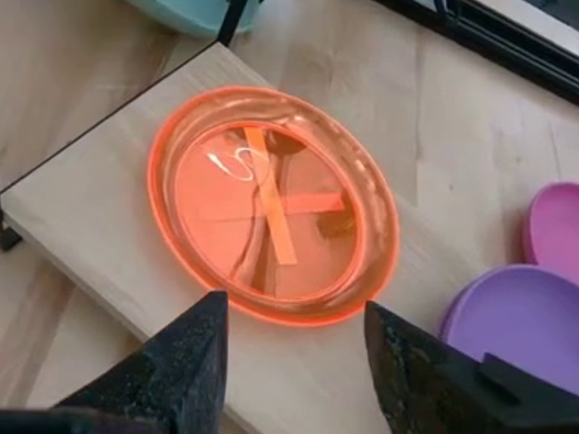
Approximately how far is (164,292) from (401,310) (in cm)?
14.7

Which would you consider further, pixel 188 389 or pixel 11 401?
pixel 11 401

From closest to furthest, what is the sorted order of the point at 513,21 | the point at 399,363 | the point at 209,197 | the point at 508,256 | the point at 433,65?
the point at 399,363 → the point at 209,197 → the point at 508,256 → the point at 433,65 → the point at 513,21

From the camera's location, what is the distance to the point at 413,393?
8.3 cm

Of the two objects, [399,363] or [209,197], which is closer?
[399,363]

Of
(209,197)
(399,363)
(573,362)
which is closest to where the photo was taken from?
(399,363)

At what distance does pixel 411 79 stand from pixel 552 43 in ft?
0.851

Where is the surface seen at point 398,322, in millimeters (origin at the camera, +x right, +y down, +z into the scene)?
(19, 19, 91)

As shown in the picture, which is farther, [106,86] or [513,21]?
[513,21]

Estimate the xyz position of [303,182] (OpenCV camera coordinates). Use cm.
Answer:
(0.8, -2.2, 31.1)

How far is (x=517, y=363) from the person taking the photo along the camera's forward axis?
0.310 m

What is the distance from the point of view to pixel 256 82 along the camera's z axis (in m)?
0.342

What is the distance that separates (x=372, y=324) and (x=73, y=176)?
199 mm

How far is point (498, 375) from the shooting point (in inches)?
2.77

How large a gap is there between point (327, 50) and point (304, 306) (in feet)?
0.959

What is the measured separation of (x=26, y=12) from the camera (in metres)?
0.340

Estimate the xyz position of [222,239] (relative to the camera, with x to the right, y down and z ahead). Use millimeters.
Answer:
(-37, 13, 270)

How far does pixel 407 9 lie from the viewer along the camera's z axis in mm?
557

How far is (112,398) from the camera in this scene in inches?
2.36

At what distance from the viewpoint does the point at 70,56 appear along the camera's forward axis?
0.338 meters

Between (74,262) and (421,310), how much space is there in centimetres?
20.7

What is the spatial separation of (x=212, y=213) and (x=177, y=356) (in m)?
0.204

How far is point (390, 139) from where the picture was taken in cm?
44.9
